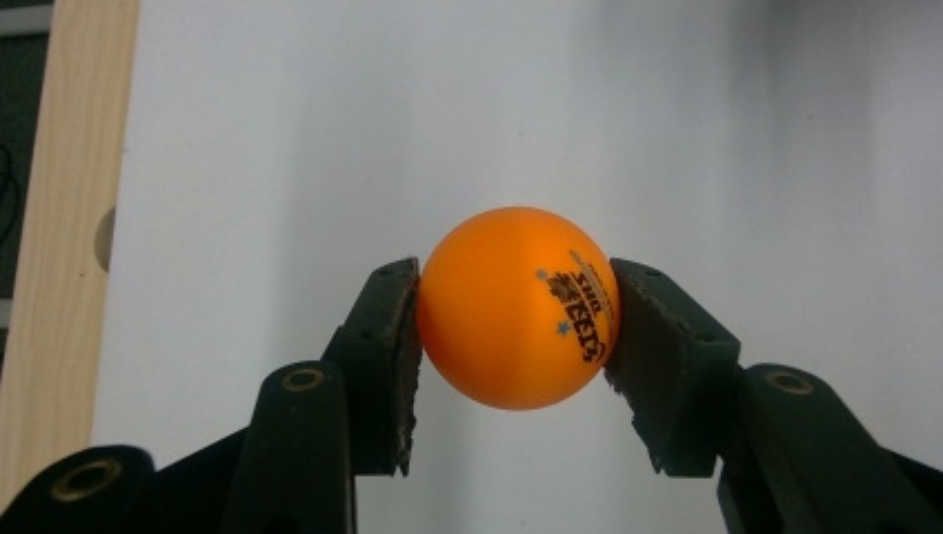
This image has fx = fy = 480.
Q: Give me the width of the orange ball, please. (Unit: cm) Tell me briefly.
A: The breadth of the orange ball is about 3.3 cm.
